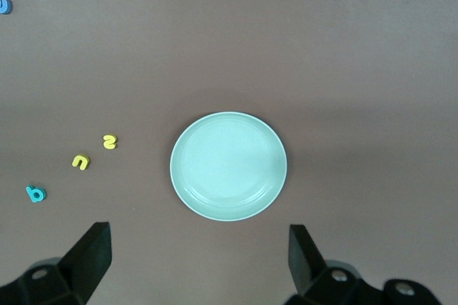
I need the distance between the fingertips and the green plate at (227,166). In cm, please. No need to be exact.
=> 37 cm
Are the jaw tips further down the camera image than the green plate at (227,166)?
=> yes
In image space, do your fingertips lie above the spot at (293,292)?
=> yes
